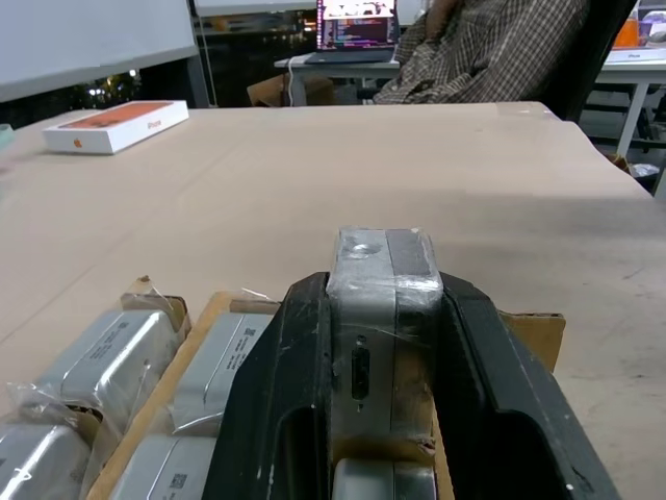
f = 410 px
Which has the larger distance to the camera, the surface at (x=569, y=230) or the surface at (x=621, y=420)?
The surface at (x=569, y=230).
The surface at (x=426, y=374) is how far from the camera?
85 mm.
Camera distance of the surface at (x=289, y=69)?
1431 mm.
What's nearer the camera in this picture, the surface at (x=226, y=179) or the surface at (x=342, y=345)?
The surface at (x=342, y=345).
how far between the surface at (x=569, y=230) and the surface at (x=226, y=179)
294 mm.
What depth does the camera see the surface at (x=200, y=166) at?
434 mm.
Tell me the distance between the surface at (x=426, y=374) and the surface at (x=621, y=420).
115 mm.
